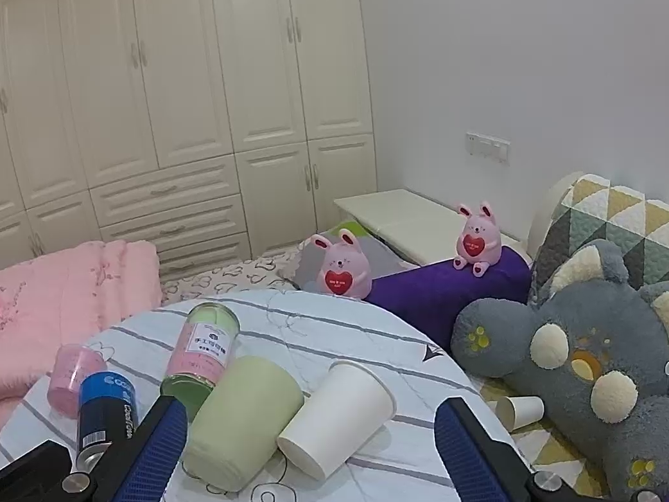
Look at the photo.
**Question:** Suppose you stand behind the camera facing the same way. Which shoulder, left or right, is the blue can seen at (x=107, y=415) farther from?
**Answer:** right

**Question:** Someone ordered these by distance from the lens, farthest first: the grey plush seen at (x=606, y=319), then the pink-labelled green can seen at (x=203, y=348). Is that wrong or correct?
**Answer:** correct

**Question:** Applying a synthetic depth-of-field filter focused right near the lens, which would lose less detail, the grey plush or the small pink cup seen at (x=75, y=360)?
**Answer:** the small pink cup

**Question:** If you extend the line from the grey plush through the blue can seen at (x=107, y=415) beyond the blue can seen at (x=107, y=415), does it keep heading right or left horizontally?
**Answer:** left

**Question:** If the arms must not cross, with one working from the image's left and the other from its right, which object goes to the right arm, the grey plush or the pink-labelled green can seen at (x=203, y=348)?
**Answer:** the grey plush

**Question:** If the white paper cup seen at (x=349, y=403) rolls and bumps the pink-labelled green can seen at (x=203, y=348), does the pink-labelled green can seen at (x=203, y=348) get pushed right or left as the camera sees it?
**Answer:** left

